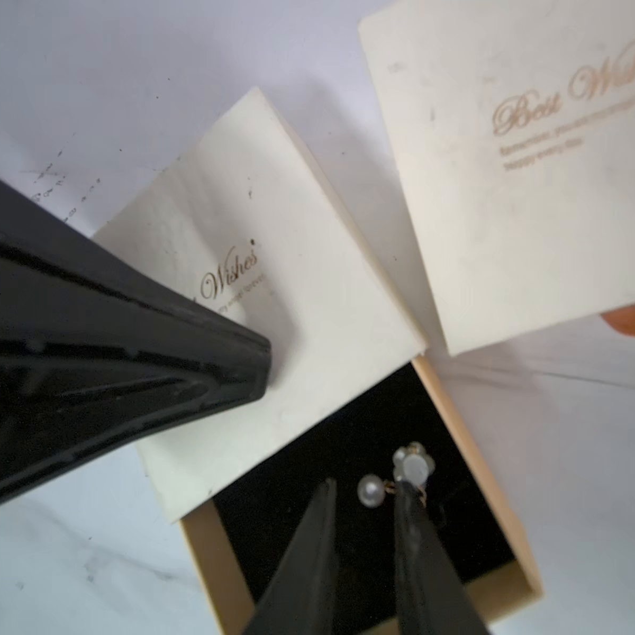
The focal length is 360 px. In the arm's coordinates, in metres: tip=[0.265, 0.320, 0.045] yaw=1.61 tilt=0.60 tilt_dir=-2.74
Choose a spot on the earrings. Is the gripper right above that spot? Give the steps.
Earrings: pixel (411, 468)
Going straight down, the gripper lands at: (371, 497)
Gap right in the picture ≈ 0.012 m
Gap up in the picture ≈ 0.009 m
Picture right, in the arm's axes = (cos(yaw), sin(yaw)) = (cos(1.61), sin(1.61)) = (-0.039, 0.999)
Picture up, in the arm's axes = (-sin(yaw), cos(yaw)) = (-0.999, -0.039)
Move = gap right × picture right + gap up × picture up = 0.012 × (-0.039, 0.999) + 0.009 × (-0.999, -0.039) = (-0.009, 0.012) m
New position = tip + move = (0.265, 0.320) + (-0.009, 0.012) = (0.256, 0.332) m
Distance to move = √((-0.009)² + 0.012²) = 0.015 m
Lined up (within 0.02 m)? 0.015 < 0.02, so yes
